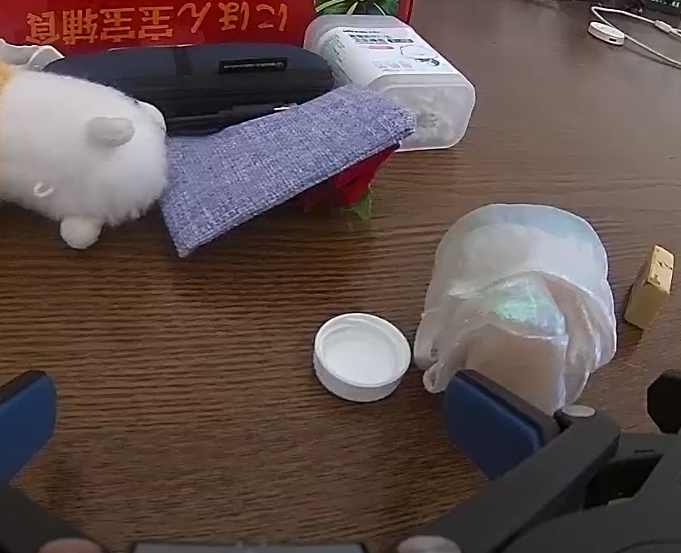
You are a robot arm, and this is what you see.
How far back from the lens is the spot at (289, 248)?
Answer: 9 in
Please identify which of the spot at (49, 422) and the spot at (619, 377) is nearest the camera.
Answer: the spot at (49, 422)
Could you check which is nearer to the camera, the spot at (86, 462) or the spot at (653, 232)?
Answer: the spot at (86, 462)
